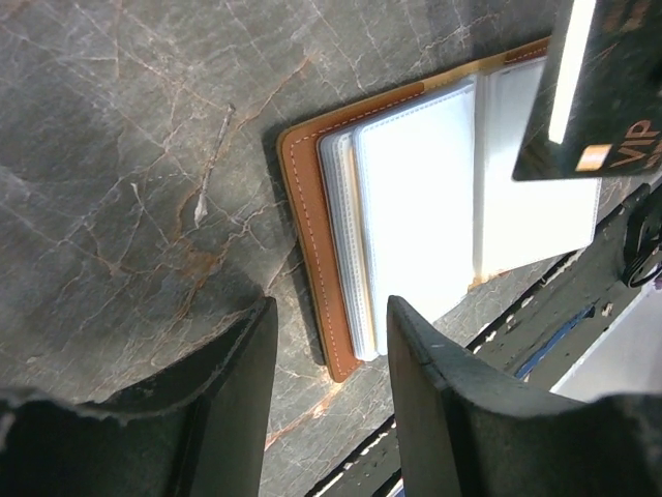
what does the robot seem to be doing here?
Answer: it looks like the gripper is working with a card holder, maybe to put a card in or take one out.
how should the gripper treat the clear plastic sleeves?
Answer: it should pinch them gently by the edge so the thin plastic doesn't crease or tear.
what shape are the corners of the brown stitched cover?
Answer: the corners are rounded.
Do you think the surface at x=653, y=162 or the surface at x=600, y=90 is closer to the camera?
Answer: the surface at x=600, y=90
